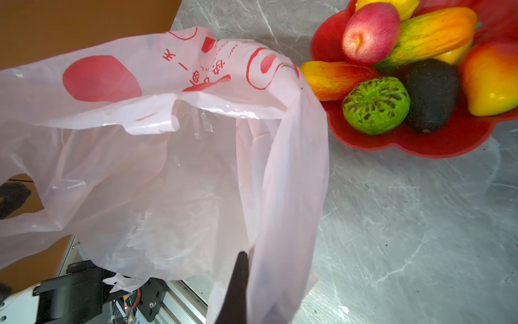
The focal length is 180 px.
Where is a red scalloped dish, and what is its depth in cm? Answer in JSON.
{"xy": [466, 131], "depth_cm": 20.0}
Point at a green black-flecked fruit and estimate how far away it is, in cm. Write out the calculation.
Position in the image: (376, 105)
Edge pixels: (370, 79), (383, 132)
Apparent span = sqrt((383 - 370)**2 + (132 - 79)**2) = 55 px
Physical span ~ 6.3 cm
Distance from the camera = focal length * physical span / apparent span = 180 * 6.3 / 55 = 20.6 cm
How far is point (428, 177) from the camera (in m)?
0.236
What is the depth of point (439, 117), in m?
0.208
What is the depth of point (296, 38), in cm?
36.6
